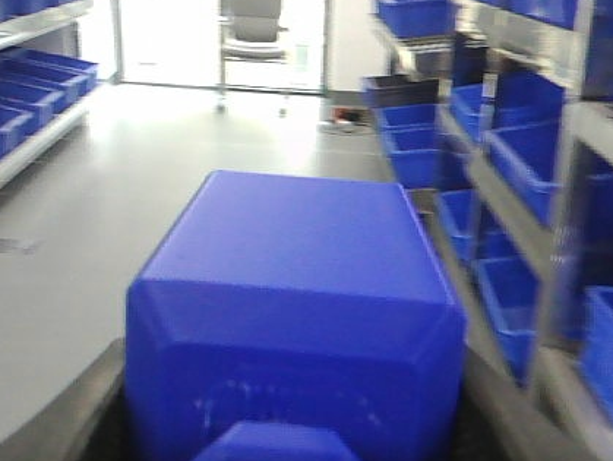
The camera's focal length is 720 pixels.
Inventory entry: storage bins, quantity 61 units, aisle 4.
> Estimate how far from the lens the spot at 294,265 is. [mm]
It's about 109 millimetres away.
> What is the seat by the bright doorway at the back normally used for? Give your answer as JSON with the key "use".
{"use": "sitting on"}
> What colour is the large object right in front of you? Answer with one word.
Blue
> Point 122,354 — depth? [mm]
Depth: 109 millimetres.
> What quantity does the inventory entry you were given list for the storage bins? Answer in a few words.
61 units
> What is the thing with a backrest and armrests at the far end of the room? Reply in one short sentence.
It is a chair.
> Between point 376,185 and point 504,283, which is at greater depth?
Point 504,283, it's more distant.
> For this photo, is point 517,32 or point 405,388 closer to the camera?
Point 405,388 is nearer the lens.
